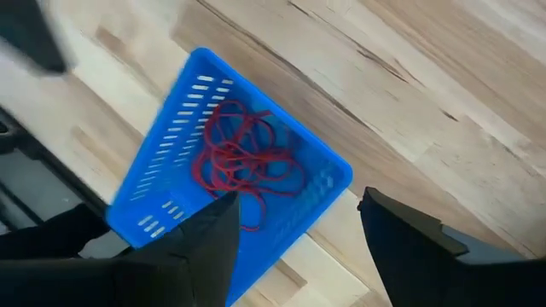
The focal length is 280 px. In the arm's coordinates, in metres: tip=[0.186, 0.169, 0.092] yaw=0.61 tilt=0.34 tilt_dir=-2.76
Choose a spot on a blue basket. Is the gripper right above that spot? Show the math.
Blue basket: at (159, 197)
Where the gripper would land: (339, 142)
Gap right in the image ~ -0.147 m
Gap up in the image ~ -0.055 m
Image right, in the arm's axes = (cos(yaw), sin(yaw)) = (cos(0.61), sin(0.61)) = (0.820, 0.573)
Image up, in the arm's axes = (-sin(yaw), cos(yaw)) = (-0.573, 0.820)
Move = gap right * image right + gap up * image up = -0.147 * (0.820, 0.573) + (-0.055) * (-0.573, 0.820) = (-0.089, -0.129) m
Goal = tip + move = (0.186, 0.169) + (-0.089, -0.129) = (0.097, 0.040) m
Length of the move = sqrt((-0.089)**2 + (-0.129)**2) = 0.157 m
Lined up (within 0.02 m)? 0.157 >= 0.02, so no
